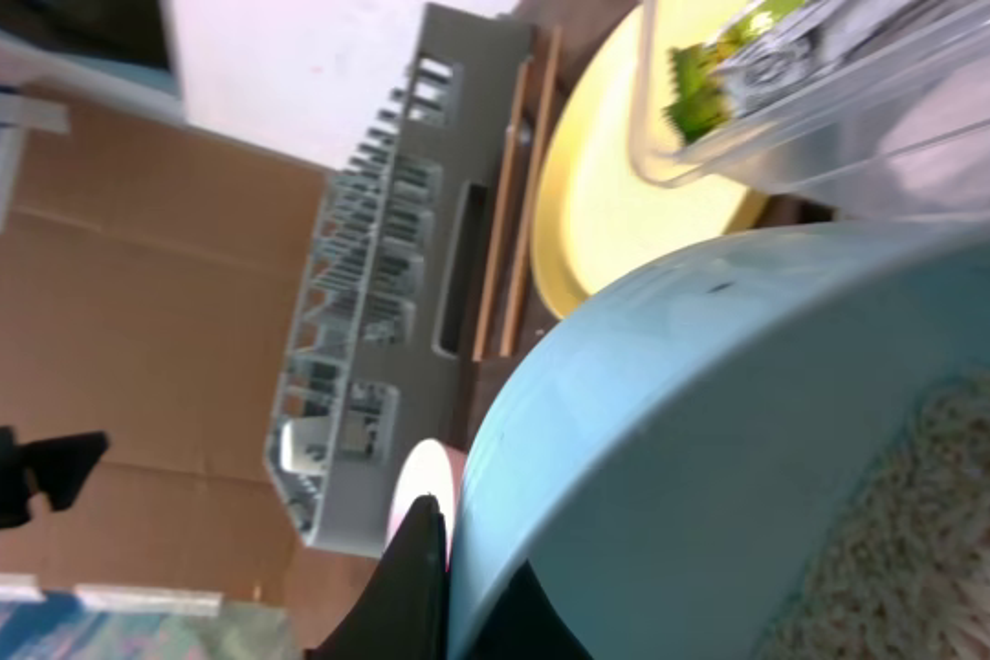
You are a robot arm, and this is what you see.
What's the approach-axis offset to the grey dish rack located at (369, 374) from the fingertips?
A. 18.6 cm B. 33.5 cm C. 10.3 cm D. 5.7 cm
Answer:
B. 33.5 cm
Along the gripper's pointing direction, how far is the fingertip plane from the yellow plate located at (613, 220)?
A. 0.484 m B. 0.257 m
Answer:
B. 0.257 m
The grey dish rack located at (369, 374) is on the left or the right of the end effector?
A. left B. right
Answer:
A. left
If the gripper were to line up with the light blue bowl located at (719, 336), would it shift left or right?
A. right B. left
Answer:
A. right
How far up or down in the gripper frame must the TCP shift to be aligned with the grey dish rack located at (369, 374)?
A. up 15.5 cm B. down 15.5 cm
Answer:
B. down 15.5 cm
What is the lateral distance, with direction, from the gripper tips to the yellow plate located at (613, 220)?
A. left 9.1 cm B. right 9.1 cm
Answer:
B. right 9.1 cm
